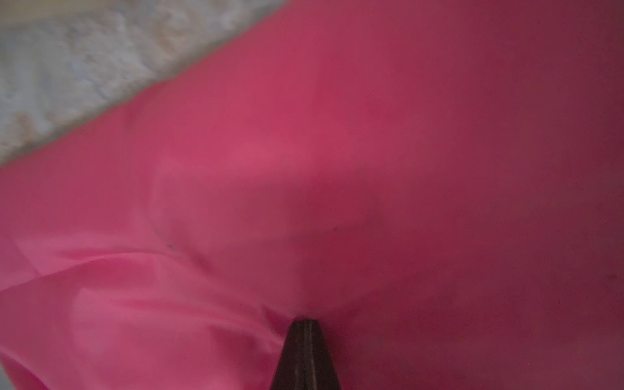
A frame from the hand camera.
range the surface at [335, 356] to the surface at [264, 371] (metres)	0.034
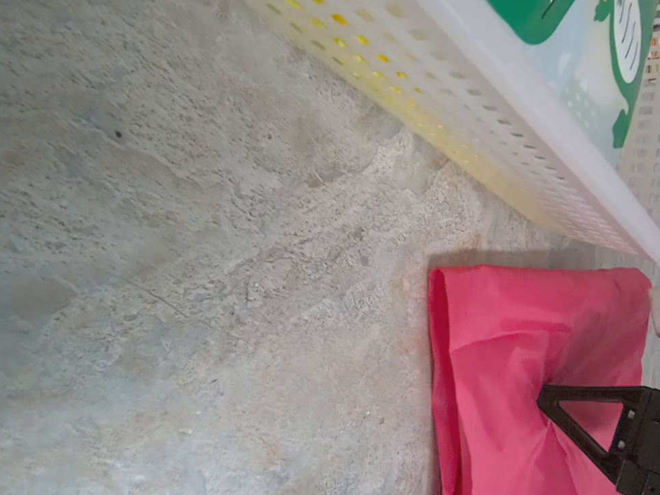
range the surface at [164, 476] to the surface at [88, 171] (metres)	0.100
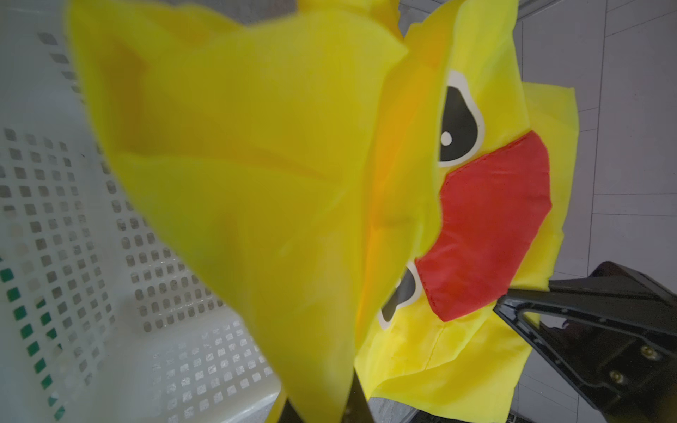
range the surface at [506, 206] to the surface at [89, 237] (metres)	0.320
